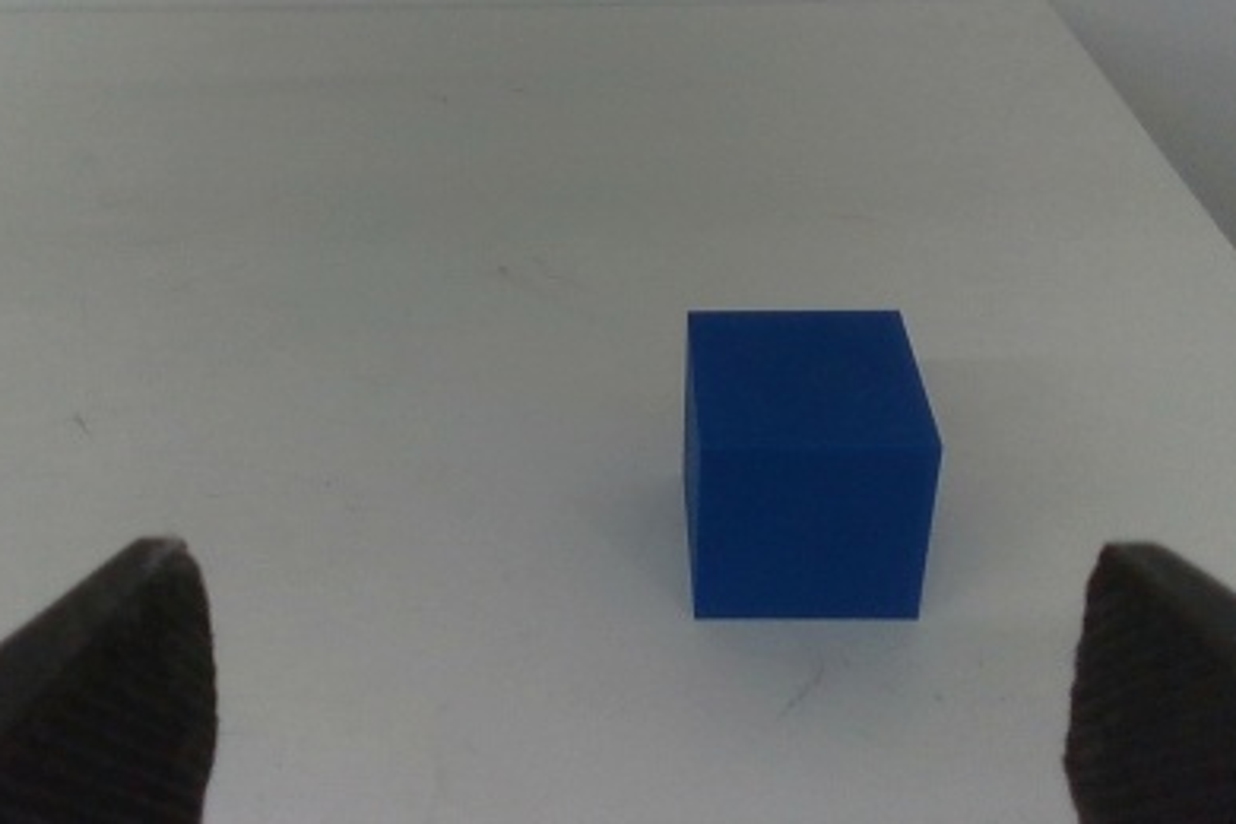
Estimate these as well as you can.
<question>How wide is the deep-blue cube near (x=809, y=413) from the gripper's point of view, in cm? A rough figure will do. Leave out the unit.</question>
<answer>5</answer>
